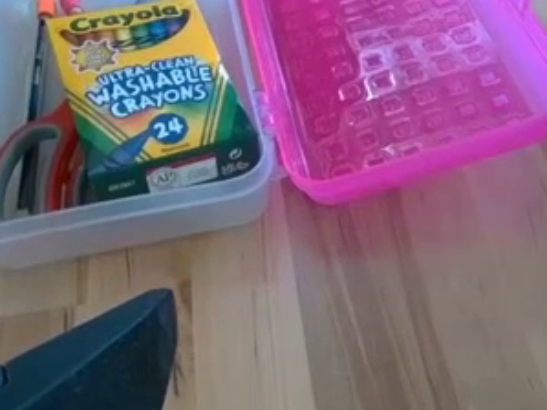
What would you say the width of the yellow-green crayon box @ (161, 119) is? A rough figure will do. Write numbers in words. seven centimetres
